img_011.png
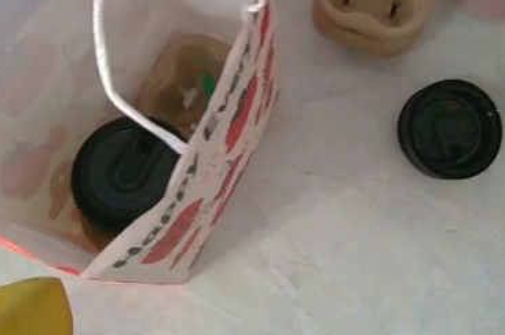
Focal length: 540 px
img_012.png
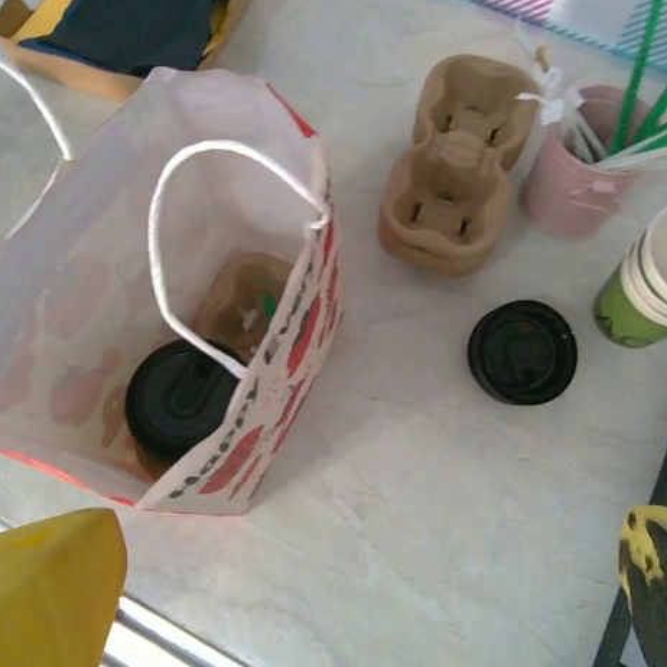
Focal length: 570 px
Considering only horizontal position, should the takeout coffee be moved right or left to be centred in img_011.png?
right
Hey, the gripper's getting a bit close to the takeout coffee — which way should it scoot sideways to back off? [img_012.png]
right
